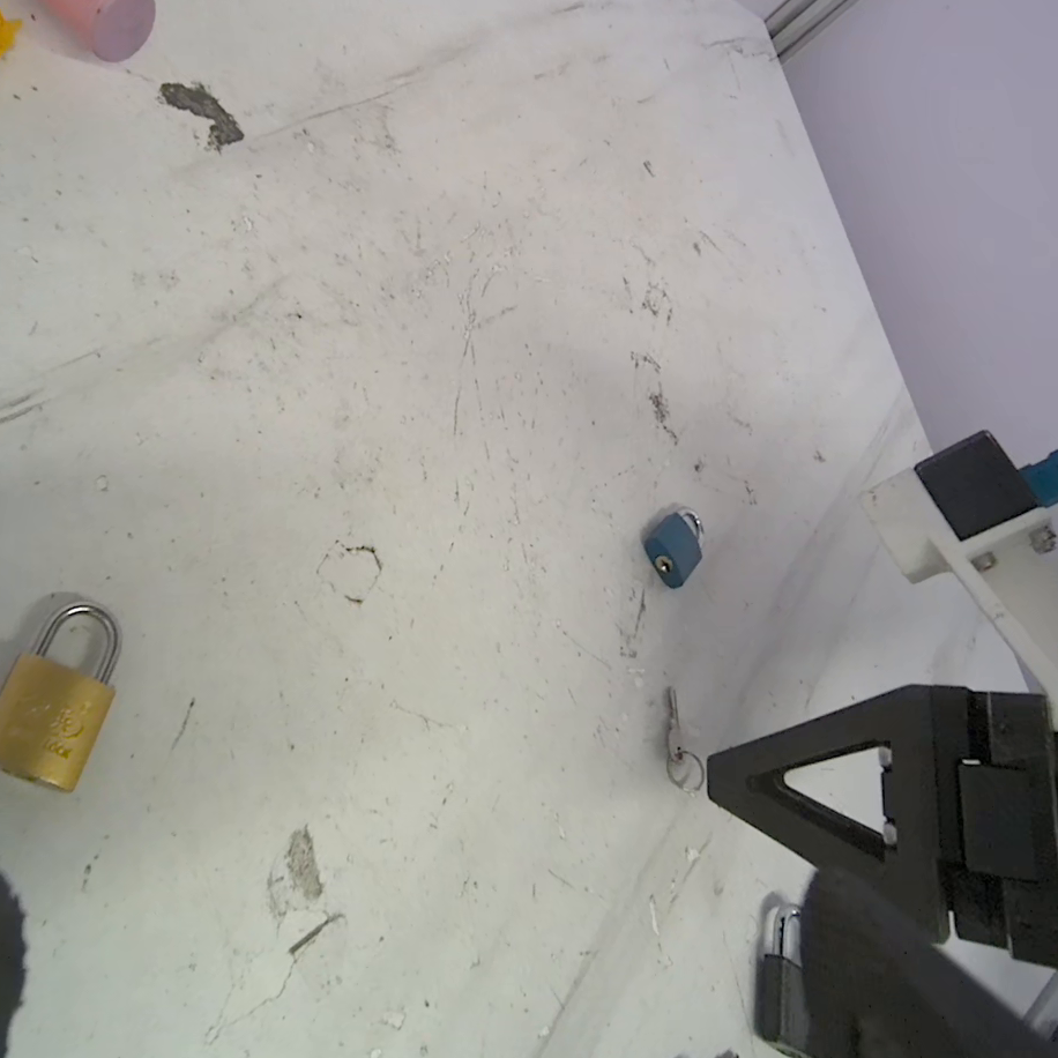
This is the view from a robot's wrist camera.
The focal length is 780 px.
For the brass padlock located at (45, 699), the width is 2.5 cm.
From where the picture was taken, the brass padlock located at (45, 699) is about 18.8 cm away.
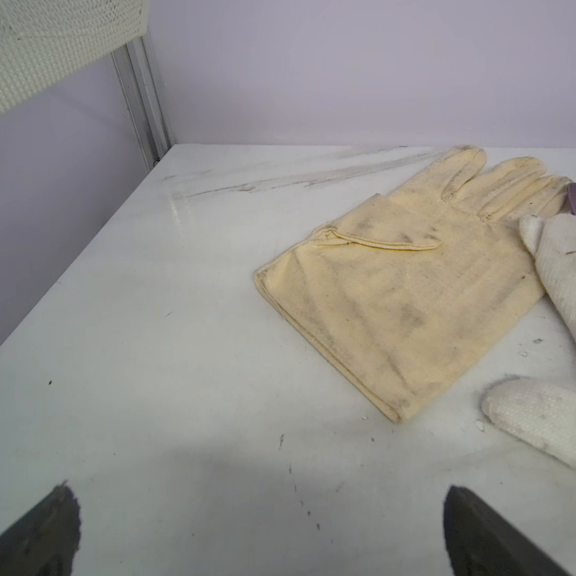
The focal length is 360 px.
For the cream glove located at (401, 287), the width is 13.7 cm.
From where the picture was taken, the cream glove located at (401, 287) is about 23.7 cm away.
